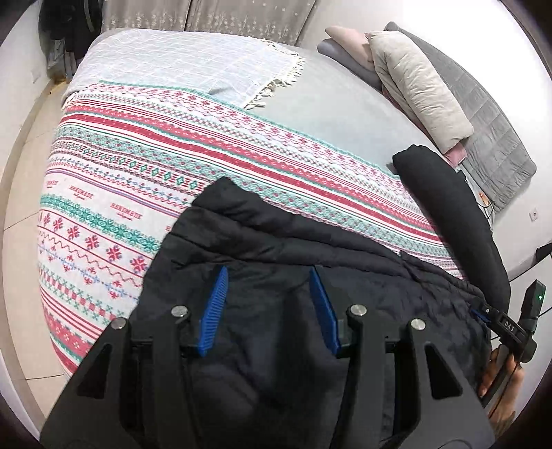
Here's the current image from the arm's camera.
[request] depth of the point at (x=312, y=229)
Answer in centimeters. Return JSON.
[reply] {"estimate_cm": 22.1}
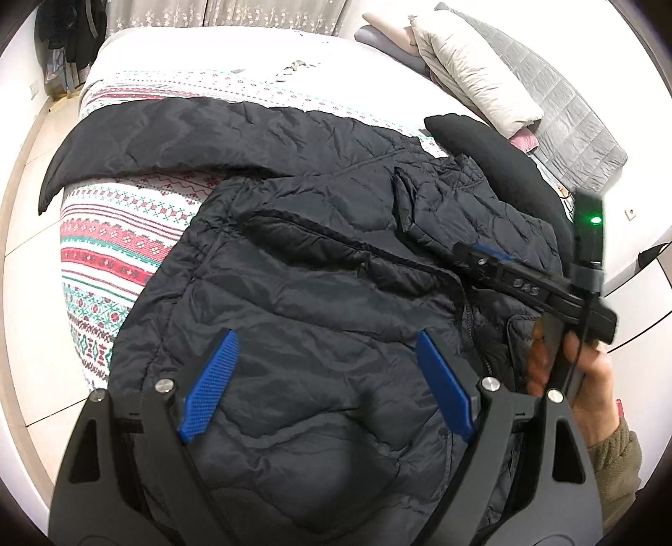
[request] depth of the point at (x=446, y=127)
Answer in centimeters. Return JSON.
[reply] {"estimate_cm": 47.4}
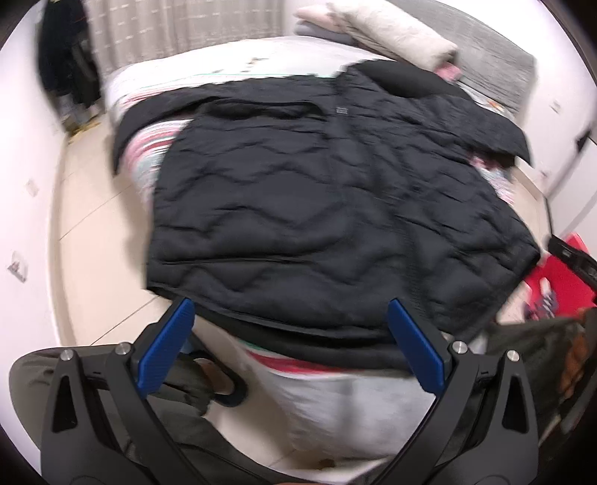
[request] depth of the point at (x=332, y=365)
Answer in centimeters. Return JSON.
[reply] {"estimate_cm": 15.4}
